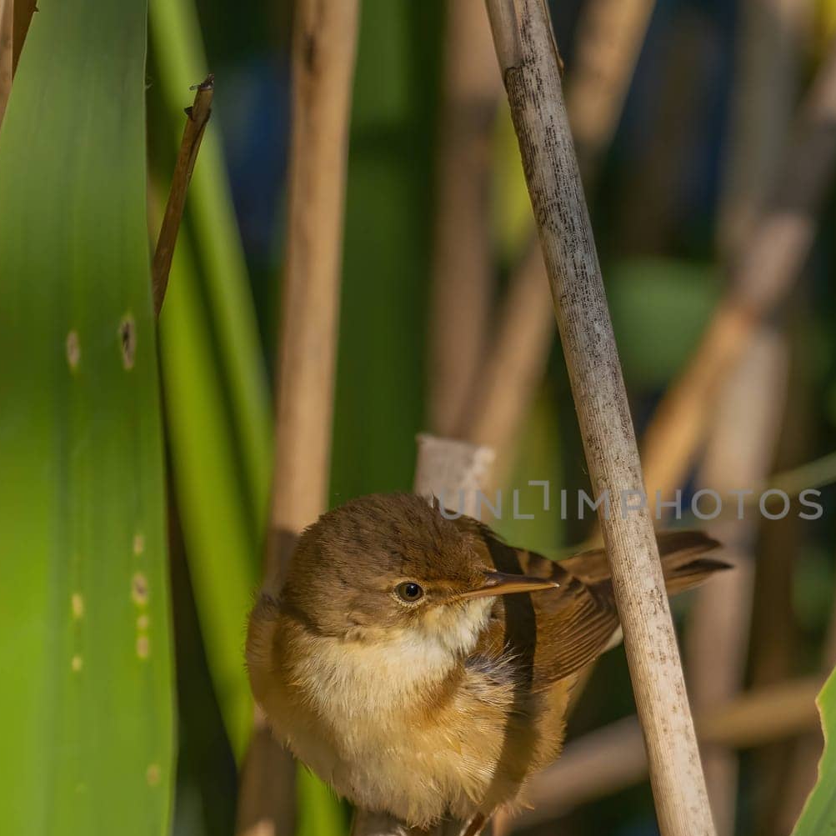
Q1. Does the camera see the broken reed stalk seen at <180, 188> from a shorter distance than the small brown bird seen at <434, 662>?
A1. yep

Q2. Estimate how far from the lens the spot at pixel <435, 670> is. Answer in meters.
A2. Its depth is about 0.272 m.

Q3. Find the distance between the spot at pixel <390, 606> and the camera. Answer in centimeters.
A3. 26.9 cm or so.

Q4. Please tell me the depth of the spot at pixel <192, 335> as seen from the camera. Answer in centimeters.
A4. Approximately 26.4 cm.

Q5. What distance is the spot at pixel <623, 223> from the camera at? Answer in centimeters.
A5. The camera is 36.1 cm from the spot at pixel <623, 223>.

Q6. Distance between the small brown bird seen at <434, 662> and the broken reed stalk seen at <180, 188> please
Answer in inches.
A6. The distance is about 3.2 in.

